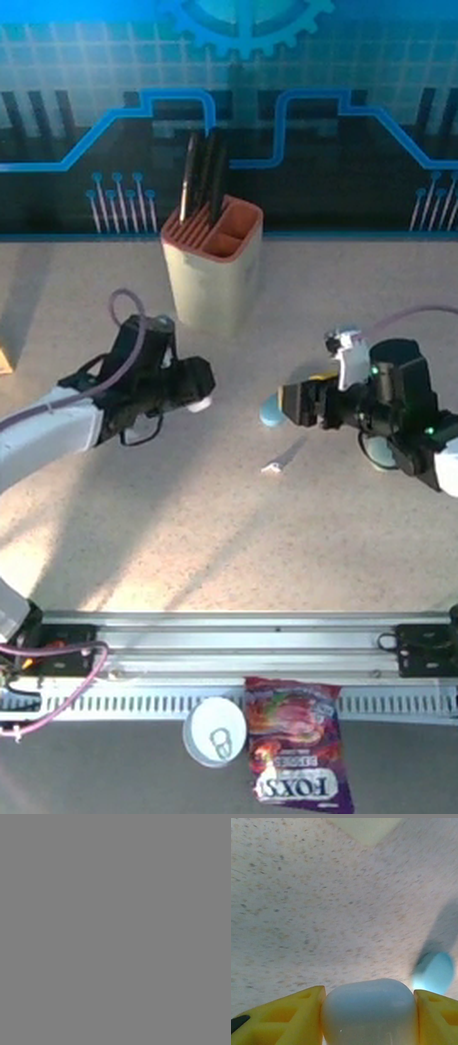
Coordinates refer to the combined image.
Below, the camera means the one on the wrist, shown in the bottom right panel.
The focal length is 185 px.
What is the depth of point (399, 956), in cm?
22.0
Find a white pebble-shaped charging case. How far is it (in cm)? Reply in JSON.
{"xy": [367, 1012], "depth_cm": 7.2}
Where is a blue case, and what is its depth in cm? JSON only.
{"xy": [435, 971], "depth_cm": 20.8}
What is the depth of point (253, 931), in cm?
15.7
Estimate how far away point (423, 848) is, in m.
0.261
